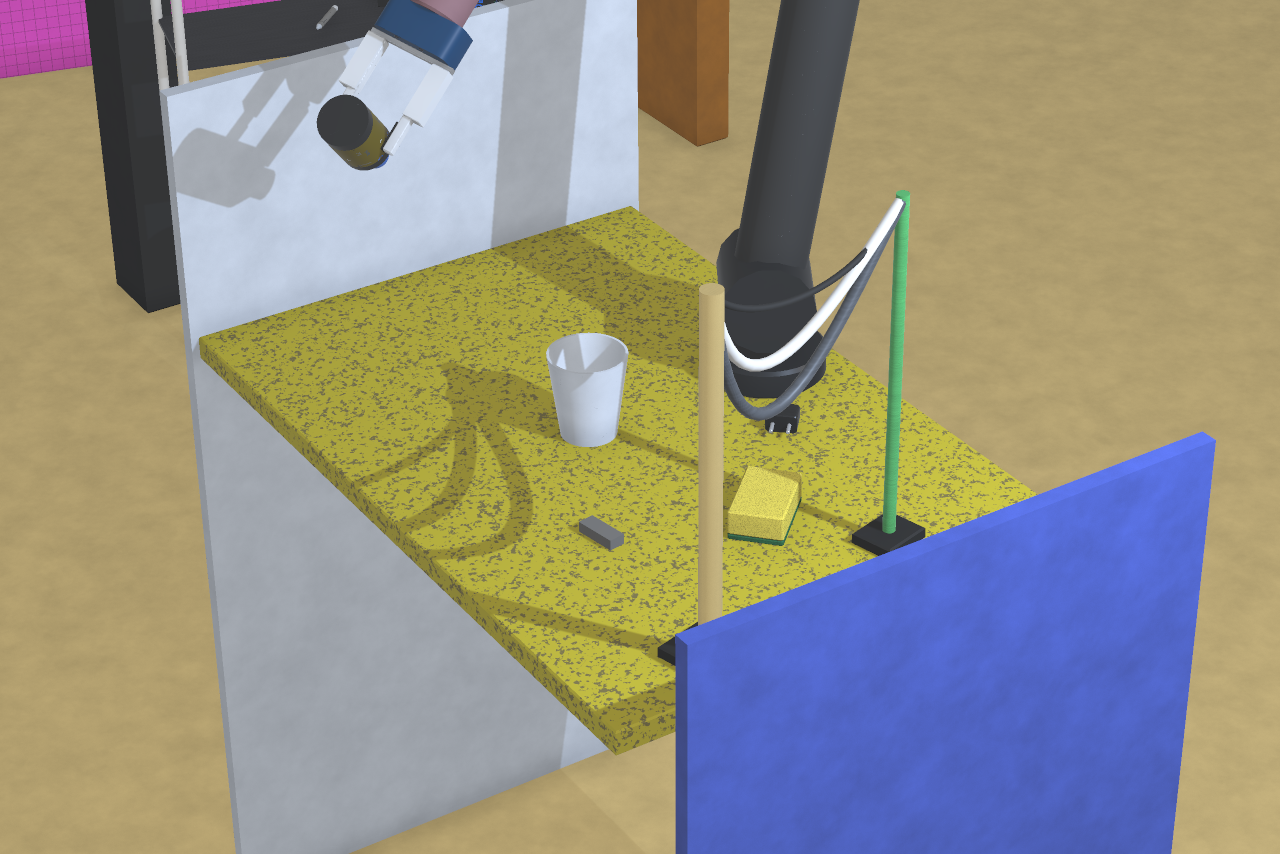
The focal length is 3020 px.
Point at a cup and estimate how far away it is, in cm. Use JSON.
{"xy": [587, 386], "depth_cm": 331.4}
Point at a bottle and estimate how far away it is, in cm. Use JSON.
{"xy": [353, 132], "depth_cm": 328.4}
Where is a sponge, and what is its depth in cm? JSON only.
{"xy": [764, 506], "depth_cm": 319.8}
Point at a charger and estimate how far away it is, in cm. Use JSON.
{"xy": [784, 420], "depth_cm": 338.2}
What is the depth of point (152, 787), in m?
4.22
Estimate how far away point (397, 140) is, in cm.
333.1
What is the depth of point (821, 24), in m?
3.24
